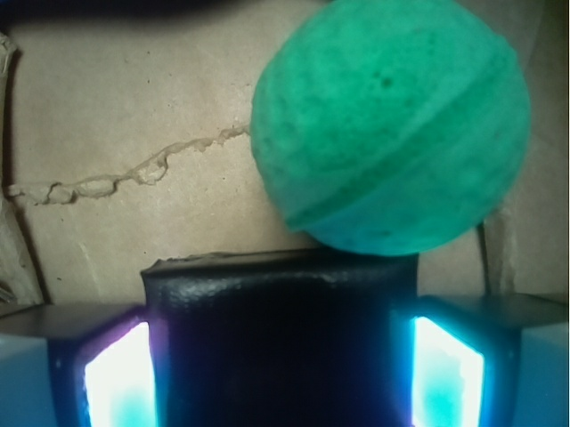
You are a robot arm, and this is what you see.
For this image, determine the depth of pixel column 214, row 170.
6.7 centimetres
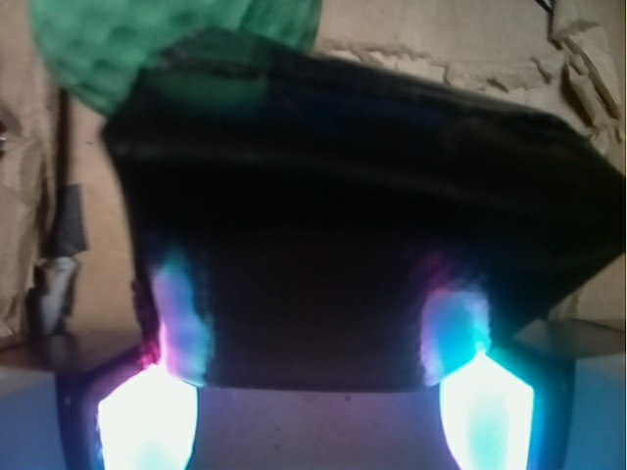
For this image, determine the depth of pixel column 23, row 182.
6.7 centimetres
